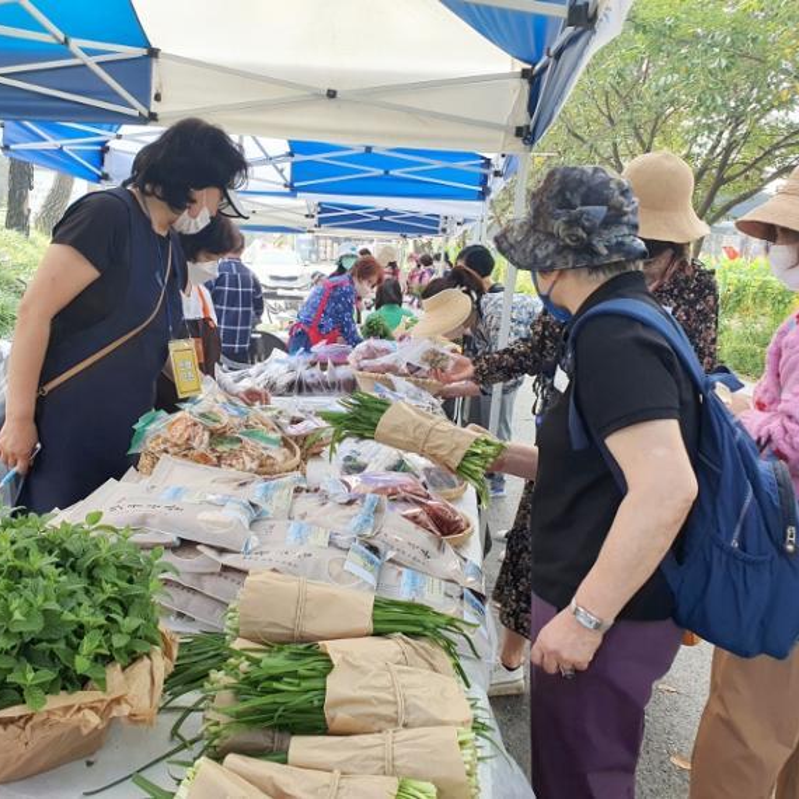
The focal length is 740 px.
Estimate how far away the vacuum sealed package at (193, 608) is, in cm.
149.7
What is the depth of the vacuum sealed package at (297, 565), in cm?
152.0
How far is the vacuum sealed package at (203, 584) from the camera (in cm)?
151.1
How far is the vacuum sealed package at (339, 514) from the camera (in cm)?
184.9
